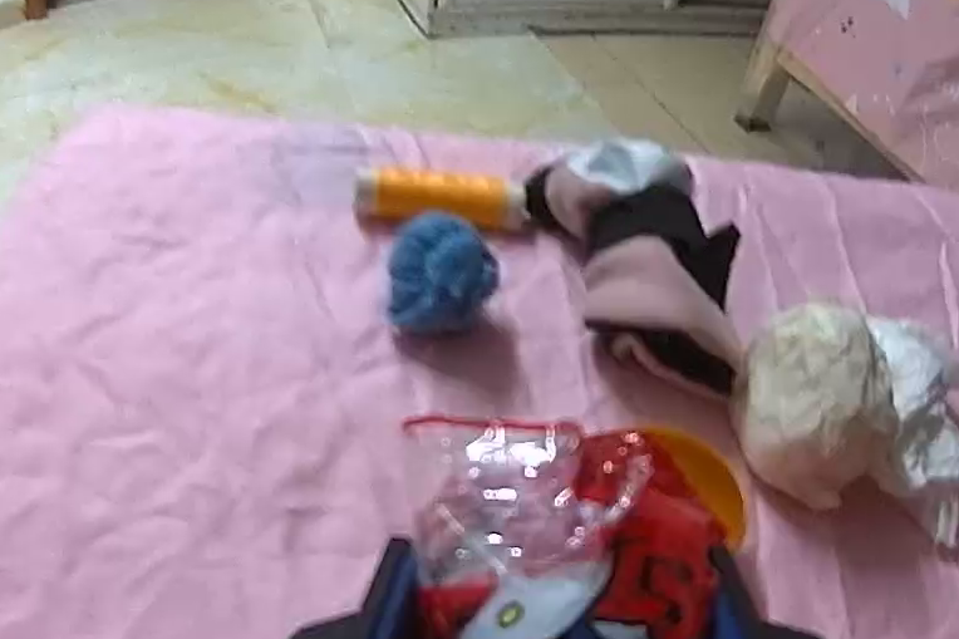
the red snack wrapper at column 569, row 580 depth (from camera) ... 10.0 cm
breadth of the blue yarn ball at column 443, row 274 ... 3.0 cm
